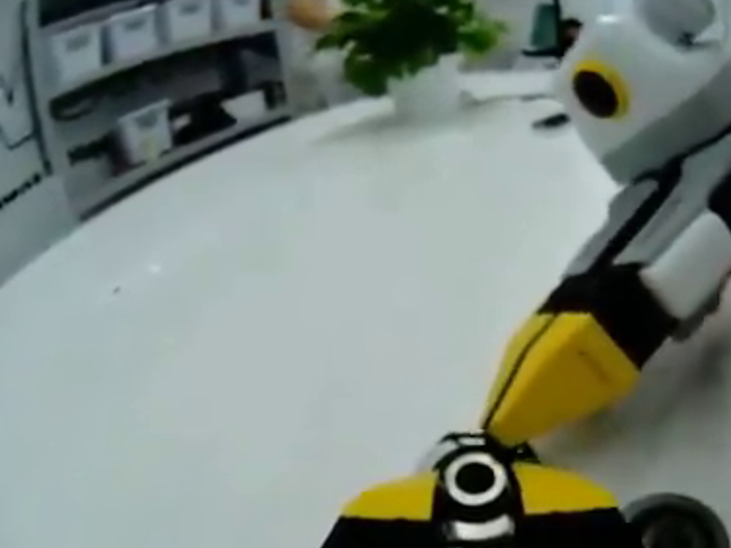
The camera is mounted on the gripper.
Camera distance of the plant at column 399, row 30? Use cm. 65.3
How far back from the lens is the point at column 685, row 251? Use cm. 9.1
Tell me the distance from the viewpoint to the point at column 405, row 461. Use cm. 14.8
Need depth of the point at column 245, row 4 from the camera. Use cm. 191.8
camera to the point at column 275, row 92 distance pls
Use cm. 257.6
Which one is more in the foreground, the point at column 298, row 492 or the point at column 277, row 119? point at column 298, row 492
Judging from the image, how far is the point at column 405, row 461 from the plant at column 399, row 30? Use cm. 71.9
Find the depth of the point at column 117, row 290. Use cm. 38.6
